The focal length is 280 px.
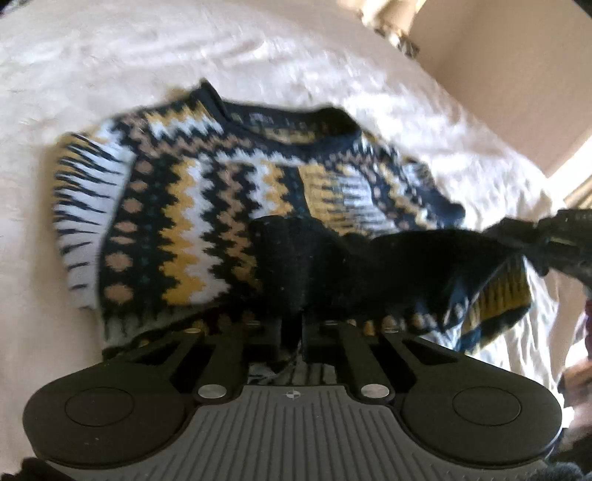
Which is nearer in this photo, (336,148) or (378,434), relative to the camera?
(378,434)

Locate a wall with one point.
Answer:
(518,74)

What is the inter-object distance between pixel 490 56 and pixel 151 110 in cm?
226.2

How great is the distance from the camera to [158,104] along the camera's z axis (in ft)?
0.726

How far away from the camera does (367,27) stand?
1078 mm

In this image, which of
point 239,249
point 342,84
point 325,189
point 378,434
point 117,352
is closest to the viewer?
point 378,434

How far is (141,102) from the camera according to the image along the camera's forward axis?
0.713 ft

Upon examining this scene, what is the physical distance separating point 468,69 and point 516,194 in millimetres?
1745

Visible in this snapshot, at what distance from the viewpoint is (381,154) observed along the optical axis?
13.65 inches

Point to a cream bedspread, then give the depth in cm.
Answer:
(259, 56), 38.9 cm

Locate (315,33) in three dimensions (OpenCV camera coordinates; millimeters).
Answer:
(68, -682, 678)

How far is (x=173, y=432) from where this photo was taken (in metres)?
0.044

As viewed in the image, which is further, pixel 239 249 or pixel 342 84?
pixel 342 84

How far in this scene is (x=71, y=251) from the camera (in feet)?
0.413

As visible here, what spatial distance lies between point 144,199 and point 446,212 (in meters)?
0.332

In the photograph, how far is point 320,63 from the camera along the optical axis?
0.482 meters

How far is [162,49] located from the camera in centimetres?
30.0

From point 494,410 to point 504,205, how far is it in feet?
1.911

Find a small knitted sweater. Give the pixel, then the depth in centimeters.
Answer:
[178,207], 17.5 centimeters

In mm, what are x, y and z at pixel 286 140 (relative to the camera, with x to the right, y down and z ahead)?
(-8, -114, 279)
